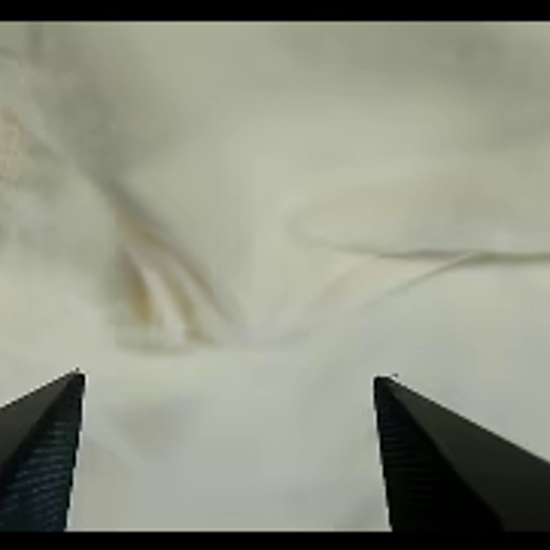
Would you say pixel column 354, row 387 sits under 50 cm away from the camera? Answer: Yes
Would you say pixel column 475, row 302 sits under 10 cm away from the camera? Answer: No
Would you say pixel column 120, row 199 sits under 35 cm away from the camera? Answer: Yes
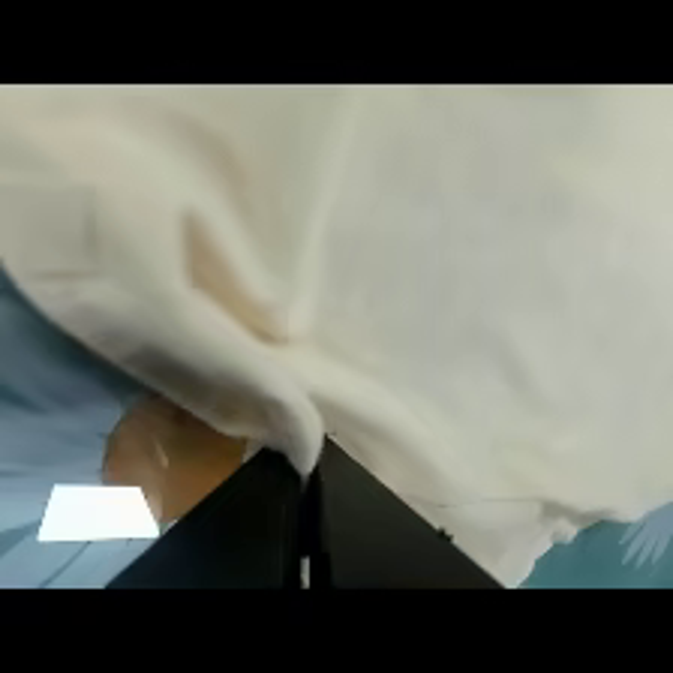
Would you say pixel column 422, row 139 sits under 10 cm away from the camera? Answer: No
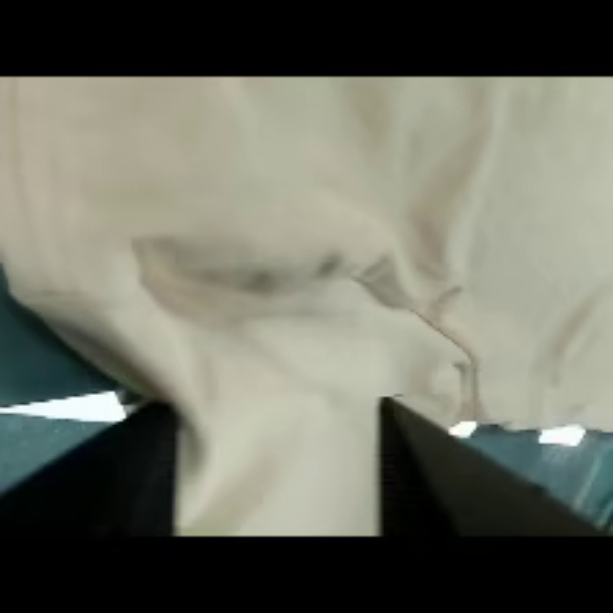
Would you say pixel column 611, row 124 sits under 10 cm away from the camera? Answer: No
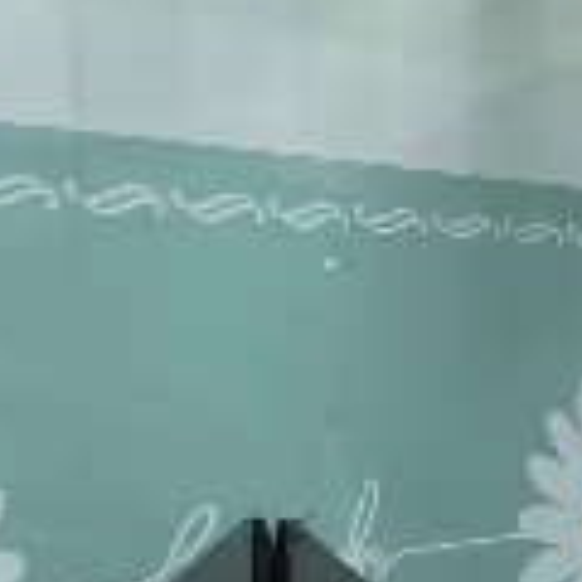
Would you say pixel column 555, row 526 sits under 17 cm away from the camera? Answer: No
